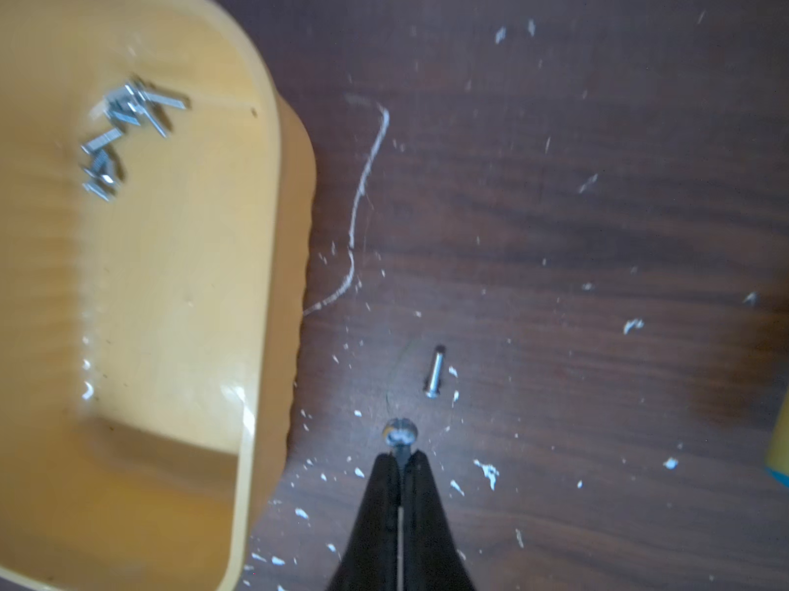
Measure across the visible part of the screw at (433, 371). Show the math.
Real span ≈ 2.8 cm
Opposite edges: (430, 398), (437, 346)
Span in the image = sqrt((437 - 430)^2 + (398 - 346)^2) = 52 px
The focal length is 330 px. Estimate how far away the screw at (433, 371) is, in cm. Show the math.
Distance from the camera = focal length * real span / span in the image = 330 * 2.8 / 52 = 17.8 cm
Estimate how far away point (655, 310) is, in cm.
16.6
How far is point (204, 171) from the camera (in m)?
0.19
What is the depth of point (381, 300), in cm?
18.3
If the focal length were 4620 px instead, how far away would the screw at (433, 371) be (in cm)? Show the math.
Distance from the camera = focal length * real span / span in the image = 4620 * 2.8 / 52 = 248.8 cm
